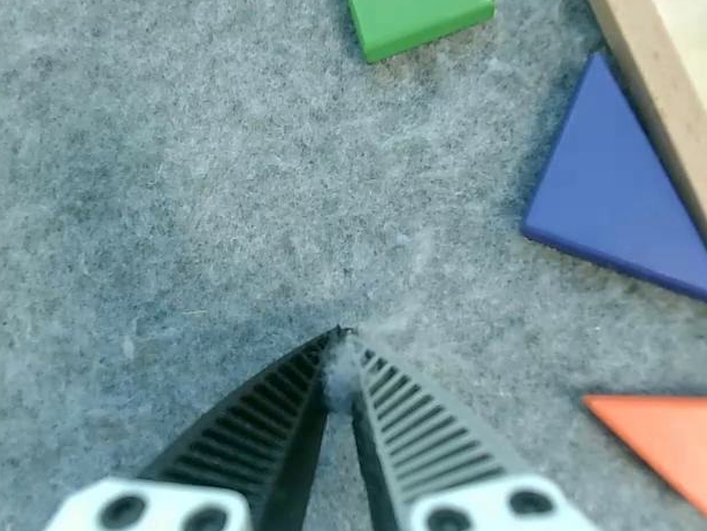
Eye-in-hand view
Pixel <652, 64> sits 0.119m from the camera.
A string stretched from pixel <113, 339> to pixel <22, 260> would measure 0.039m.
Of pixel <255, 402> and pixel <113, 339>, the shallower in depth is pixel <255, 402>.
Measured from the camera, pixel <584, 240> is 0.117m away.
Pixel <466, 363> appears at a camera distance of 0.129m.
The distance from pixel <652, 64> to pixel <584, 240> is 0.044m.
